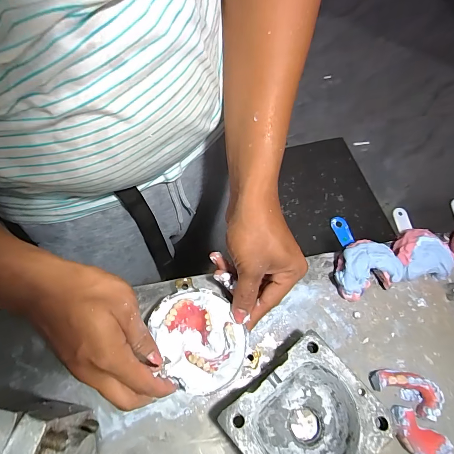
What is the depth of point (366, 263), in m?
0.367
